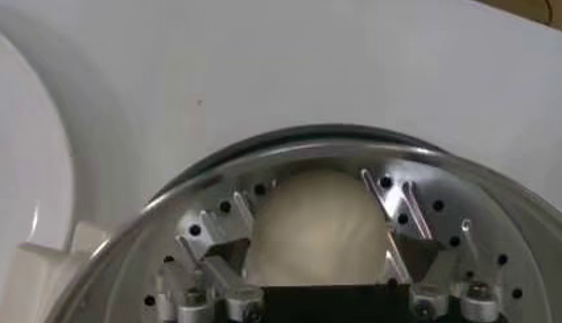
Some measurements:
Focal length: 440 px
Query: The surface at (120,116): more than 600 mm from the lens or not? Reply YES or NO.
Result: NO
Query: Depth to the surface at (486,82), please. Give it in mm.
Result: 379 mm
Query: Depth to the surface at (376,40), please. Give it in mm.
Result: 379 mm
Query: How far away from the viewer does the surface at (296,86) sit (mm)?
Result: 389 mm
